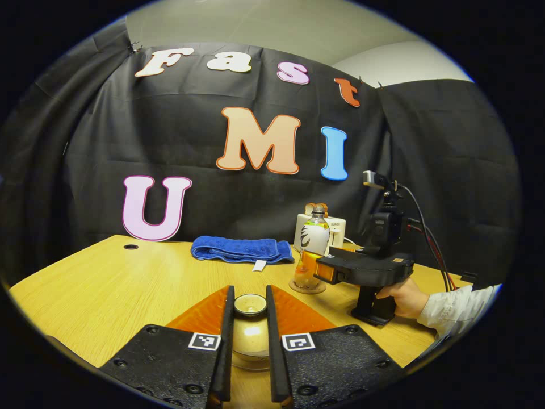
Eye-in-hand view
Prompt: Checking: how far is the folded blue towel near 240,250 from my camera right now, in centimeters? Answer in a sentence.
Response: The depth of the folded blue towel near 240,250 is 62.0 centimeters.

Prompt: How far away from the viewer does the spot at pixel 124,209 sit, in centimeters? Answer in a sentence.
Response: The z-distance from the camera to the spot at pixel 124,209 is 64.9 centimeters.

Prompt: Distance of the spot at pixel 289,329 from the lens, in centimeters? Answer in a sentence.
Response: The spot at pixel 289,329 lies at roughly 8.6 centimeters from the camera.

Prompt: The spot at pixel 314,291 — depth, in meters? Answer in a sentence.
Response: From the viewpoint of this photo, the spot at pixel 314,291 is 0.376 meters away.

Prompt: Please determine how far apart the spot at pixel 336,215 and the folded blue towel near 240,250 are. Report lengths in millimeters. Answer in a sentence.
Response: In the real scene, the spot at pixel 336,215 and the folded blue towel near 240,250 are separated by 637 millimeters, point to point.

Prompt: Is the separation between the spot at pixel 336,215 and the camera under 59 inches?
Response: Yes

